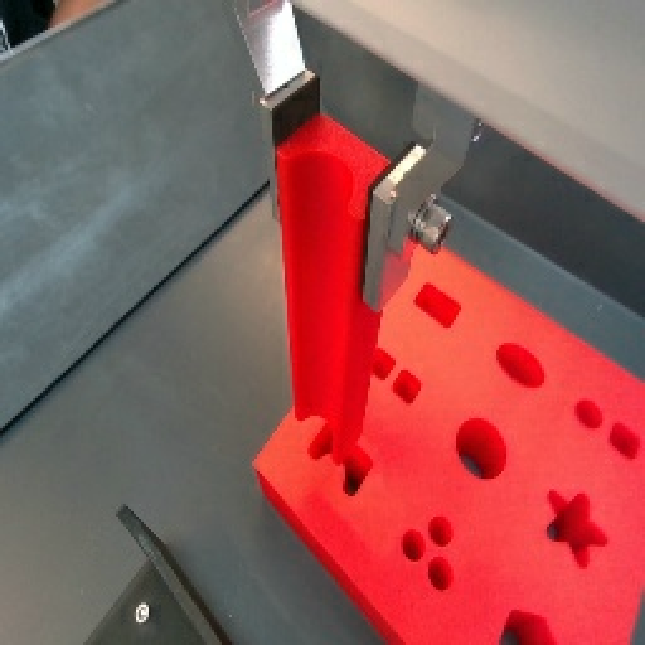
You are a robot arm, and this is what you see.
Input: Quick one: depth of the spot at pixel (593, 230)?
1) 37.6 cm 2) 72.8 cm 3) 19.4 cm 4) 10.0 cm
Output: 1
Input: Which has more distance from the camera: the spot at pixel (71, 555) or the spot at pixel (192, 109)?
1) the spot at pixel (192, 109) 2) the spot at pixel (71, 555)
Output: 1
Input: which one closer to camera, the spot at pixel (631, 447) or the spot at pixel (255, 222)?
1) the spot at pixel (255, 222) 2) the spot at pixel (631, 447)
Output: 2
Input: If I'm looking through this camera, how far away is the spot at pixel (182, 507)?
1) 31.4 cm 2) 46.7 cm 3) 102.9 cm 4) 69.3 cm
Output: 1
